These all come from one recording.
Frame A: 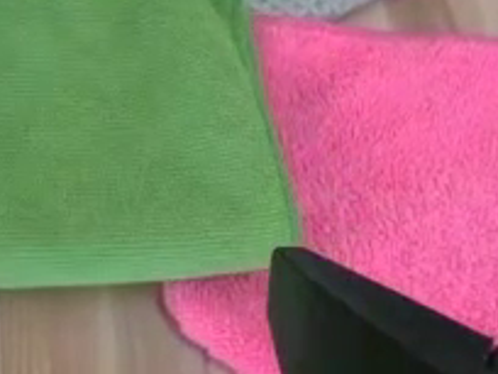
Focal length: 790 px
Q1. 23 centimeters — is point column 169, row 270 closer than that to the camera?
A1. nope

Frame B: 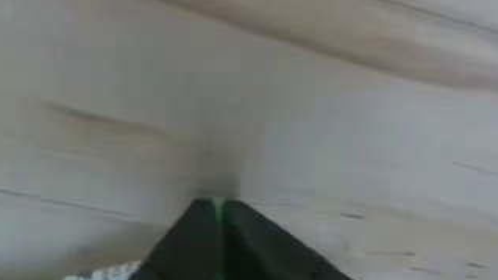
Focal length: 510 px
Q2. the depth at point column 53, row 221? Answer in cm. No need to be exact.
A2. approx. 10 centimeters

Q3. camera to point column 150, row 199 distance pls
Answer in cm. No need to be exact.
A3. approx. 10 centimeters

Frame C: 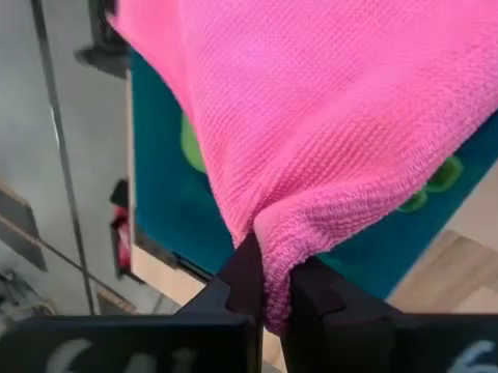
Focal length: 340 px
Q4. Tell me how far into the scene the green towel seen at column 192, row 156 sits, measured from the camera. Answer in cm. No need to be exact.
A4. approx. 26 centimeters

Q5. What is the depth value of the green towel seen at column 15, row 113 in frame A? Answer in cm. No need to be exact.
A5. approx. 29 centimeters

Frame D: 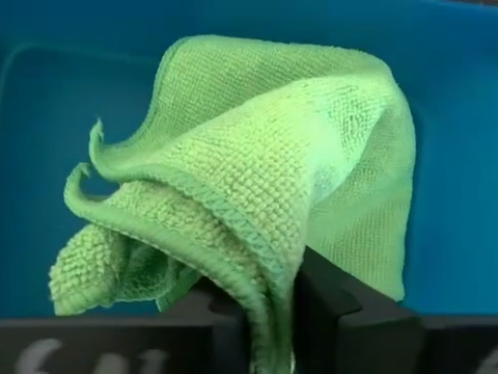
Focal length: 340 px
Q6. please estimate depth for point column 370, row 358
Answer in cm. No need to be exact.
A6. approx. 5 centimeters

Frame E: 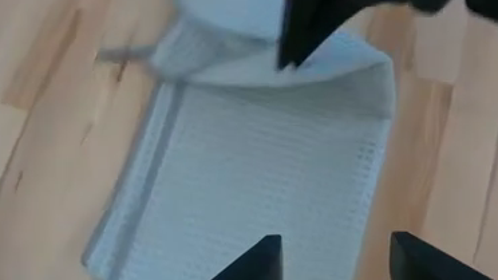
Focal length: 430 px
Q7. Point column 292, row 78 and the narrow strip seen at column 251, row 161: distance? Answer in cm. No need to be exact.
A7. approx. 7 centimeters

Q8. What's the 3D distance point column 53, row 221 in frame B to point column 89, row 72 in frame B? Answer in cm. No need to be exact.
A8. approx. 3 centimeters

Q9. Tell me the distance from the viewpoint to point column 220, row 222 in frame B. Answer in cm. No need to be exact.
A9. approx. 10 centimeters

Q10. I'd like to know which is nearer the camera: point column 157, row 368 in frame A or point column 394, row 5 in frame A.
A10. point column 157, row 368 in frame A

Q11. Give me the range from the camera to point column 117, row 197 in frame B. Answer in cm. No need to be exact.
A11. approx. 10 centimeters

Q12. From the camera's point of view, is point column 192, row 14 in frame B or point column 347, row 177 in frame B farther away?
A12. point column 347, row 177 in frame B

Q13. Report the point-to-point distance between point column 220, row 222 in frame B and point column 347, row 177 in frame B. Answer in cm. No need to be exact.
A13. approx. 3 centimeters

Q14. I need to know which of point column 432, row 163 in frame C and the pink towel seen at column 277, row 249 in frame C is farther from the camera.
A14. point column 432, row 163 in frame C

